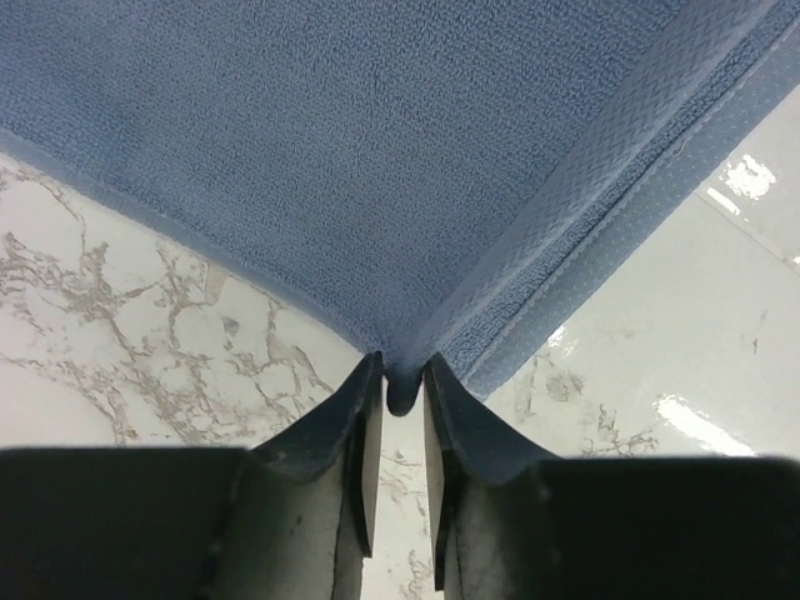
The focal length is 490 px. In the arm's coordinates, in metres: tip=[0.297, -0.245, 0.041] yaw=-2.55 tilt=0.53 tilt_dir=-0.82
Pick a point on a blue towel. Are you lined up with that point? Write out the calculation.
Blue towel: pixel (429, 171)
Spot straight below the gripper: (401, 363)
Gap right in the picture ≈ 0.007 m
Gap up in the picture ≈ 0.055 m
Picture right, in the arm's axes = (cos(yaw), sin(yaw)) = (cos(-2.55), sin(-2.55)) = (-0.830, -0.558)
Picture up, in the arm's axes = (-sin(yaw), cos(yaw)) = (0.558, -0.830)
Move = gap right * picture right + gap up * picture up = 0.007 * (-0.830, -0.558) + 0.055 * (0.558, -0.830) = (0.025, -0.050) m
Goal = tip + move = (0.297, -0.245) + (0.025, -0.050) = (0.322, -0.295) m
Distance to move = sqrt(0.025^2 + (-0.050)^2) = 0.056 m
Lined up (within 0.02 m)? 0.056 >= 0.02, so no
